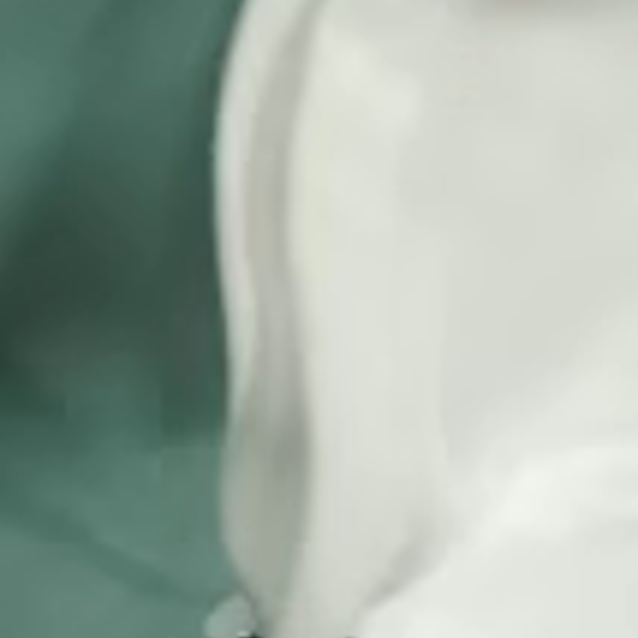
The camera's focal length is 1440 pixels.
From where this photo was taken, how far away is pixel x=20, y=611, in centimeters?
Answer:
roughly 18 centimeters
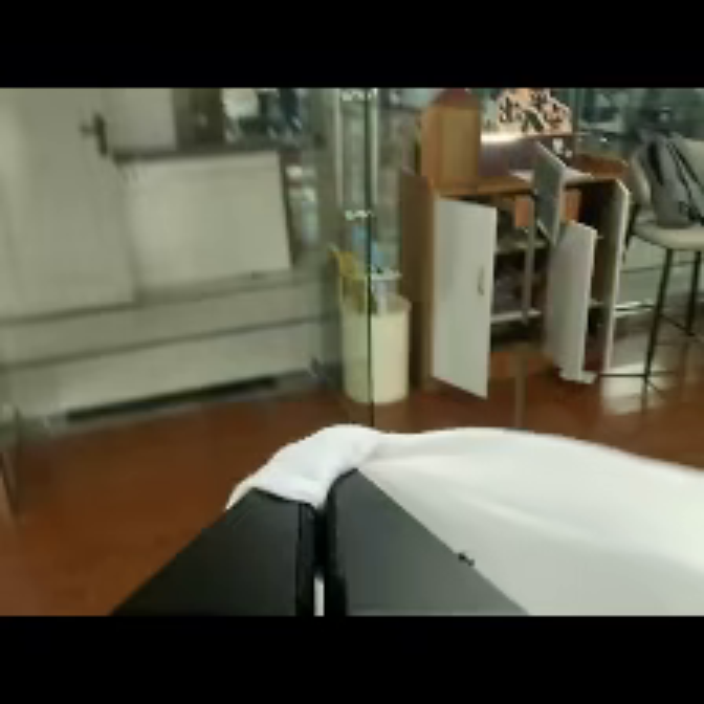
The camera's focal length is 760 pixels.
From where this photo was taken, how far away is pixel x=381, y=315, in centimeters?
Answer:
roughly 231 centimeters
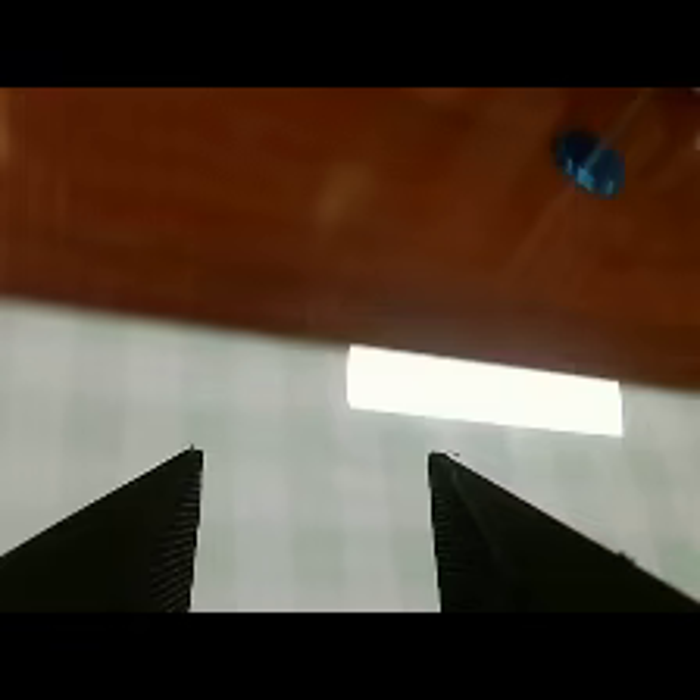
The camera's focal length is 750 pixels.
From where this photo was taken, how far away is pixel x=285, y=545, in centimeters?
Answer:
roughly 51 centimeters
